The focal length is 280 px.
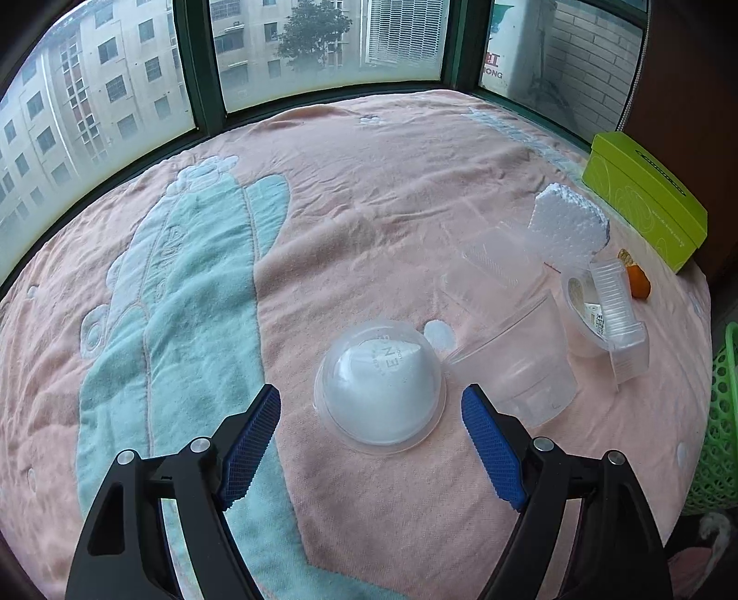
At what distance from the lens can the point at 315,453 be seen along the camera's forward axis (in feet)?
0.415

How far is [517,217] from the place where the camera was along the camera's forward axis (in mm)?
232

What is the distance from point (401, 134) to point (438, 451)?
36.9 cm

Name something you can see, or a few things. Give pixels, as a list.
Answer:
- clear plastic cup (520, 364)
- green basket (722, 415)
- clear hinged box (613, 314)
- lime-green carton (646, 193)
- orange peel (638, 281)
- flat clear tray (494, 258)

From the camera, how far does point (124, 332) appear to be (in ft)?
0.520

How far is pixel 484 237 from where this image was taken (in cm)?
21.3

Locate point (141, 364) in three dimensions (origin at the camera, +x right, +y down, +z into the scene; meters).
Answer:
(-0.154, 0.034, 0.146)

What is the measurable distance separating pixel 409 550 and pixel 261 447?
87mm

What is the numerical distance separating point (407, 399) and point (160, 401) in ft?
0.483

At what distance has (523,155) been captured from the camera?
0.316 meters

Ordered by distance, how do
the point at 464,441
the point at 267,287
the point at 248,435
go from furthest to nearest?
1. the point at 267,287
2. the point at 464,441
3. the point at 248,435

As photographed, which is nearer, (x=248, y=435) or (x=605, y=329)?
(x=248, y=435)

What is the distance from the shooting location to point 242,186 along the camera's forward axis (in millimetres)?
254

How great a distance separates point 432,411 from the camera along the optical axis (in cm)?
13.8

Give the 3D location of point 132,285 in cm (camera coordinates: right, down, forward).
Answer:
(-20.5, -2.5, 18.3)

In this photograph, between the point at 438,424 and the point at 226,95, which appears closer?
the point at 438,424

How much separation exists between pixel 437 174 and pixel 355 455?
266mm

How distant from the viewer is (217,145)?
0.326 meters
